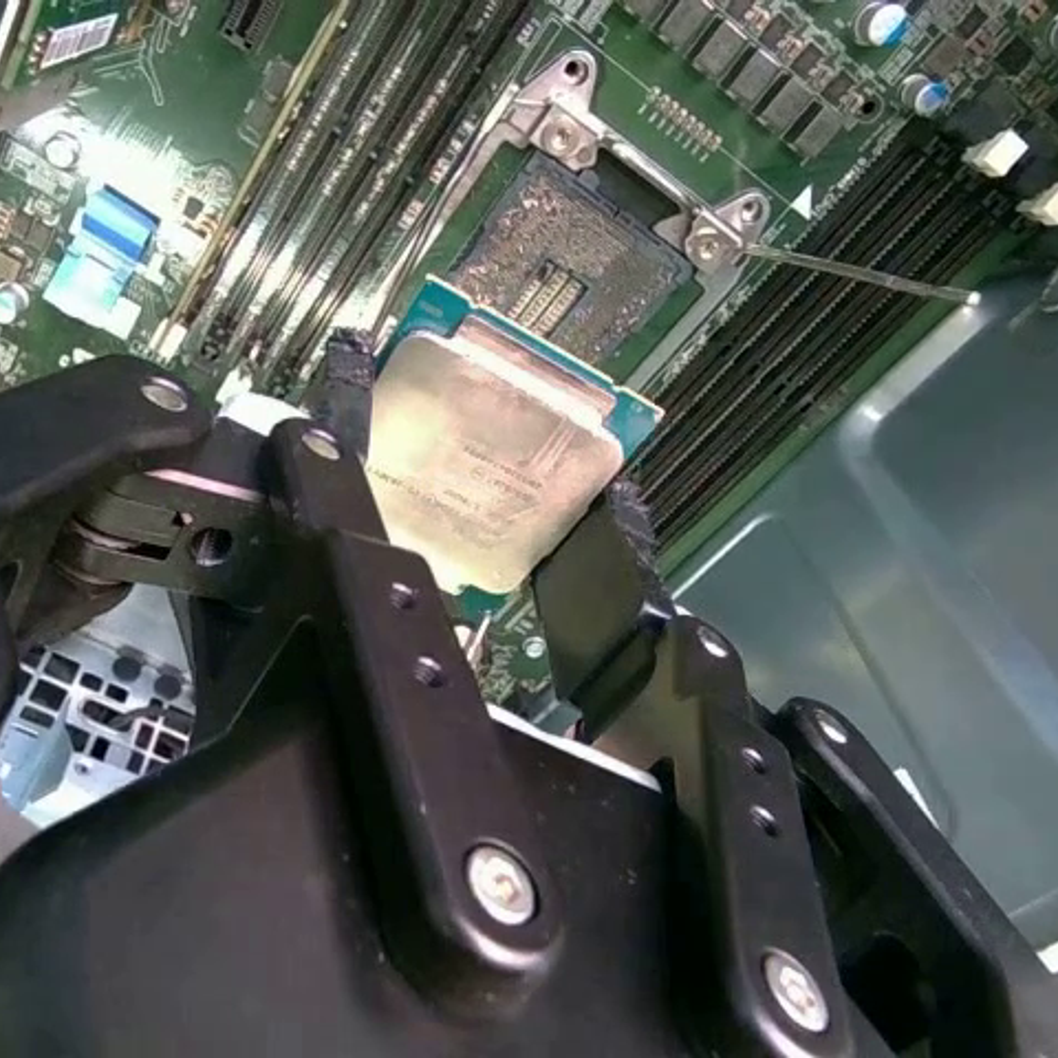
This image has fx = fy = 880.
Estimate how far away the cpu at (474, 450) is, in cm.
15.1
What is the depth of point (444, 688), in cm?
7.8
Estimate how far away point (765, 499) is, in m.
0.260
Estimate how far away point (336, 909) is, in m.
0.062
